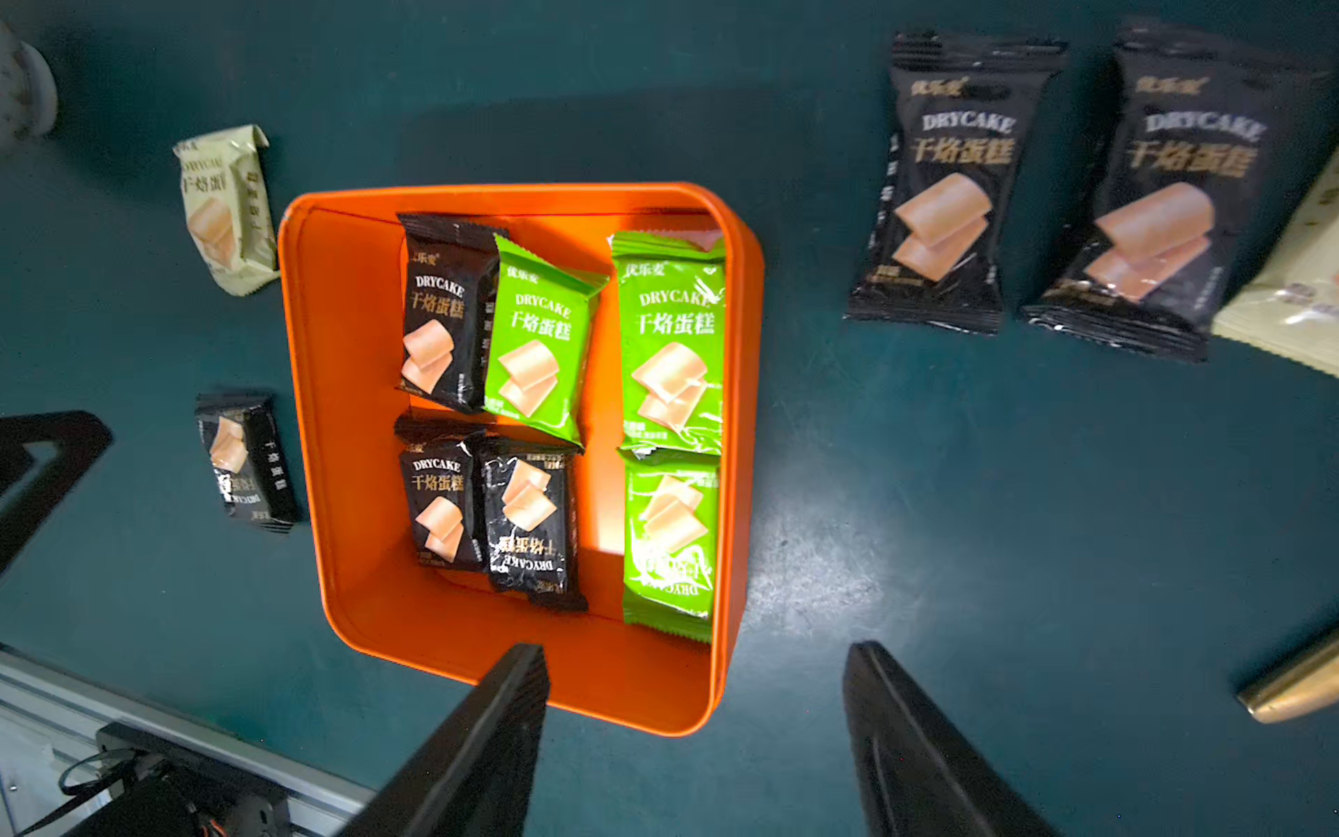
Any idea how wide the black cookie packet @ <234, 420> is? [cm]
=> 4.3 centimetres
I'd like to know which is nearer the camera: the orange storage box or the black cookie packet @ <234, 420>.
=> Looks like the orange storage box.
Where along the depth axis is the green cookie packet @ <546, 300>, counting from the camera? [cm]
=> Roughly 20.9 centimetres from the viewpoint.
